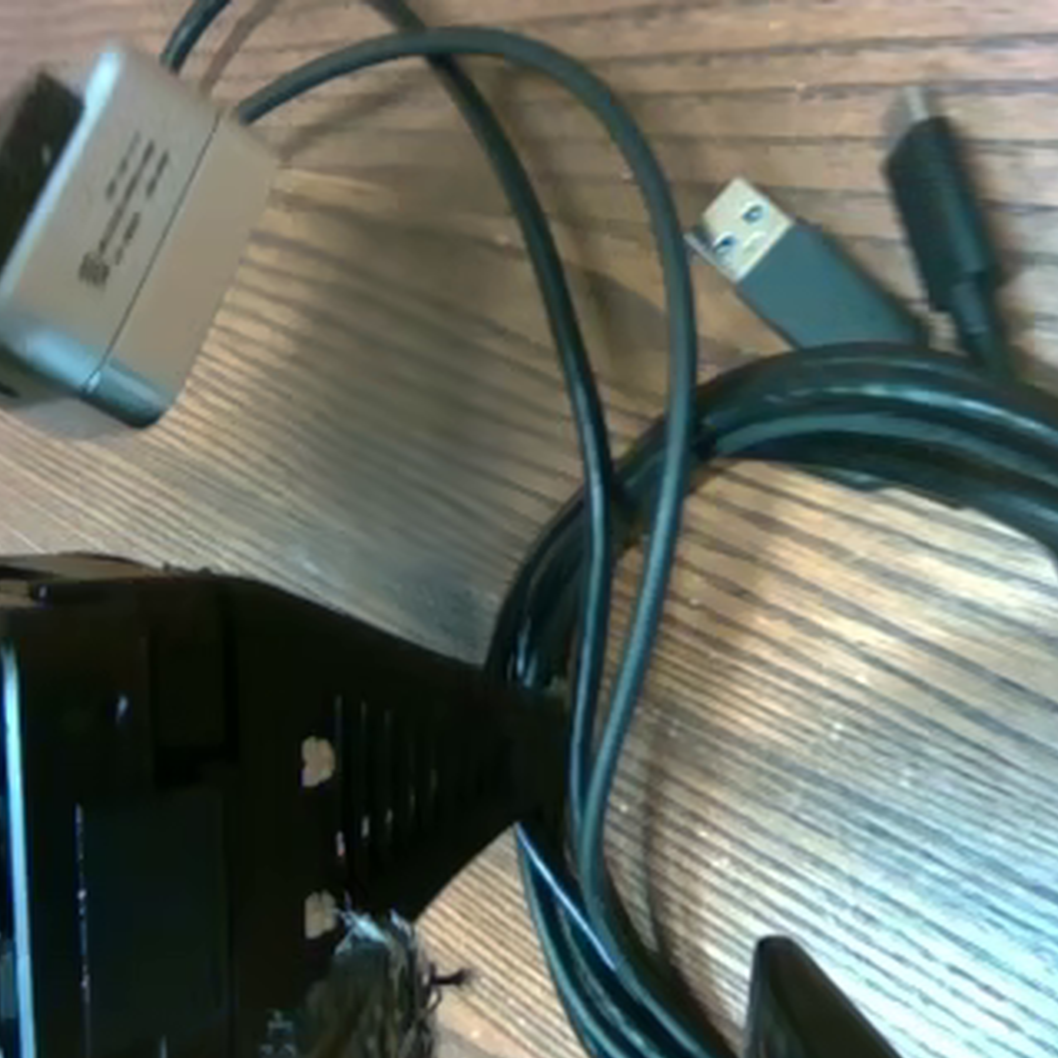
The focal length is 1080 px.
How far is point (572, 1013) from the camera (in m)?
0.206
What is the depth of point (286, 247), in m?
0.233
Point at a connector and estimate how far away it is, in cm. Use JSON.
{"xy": [804, 286], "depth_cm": 15.6}
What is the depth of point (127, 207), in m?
0.133
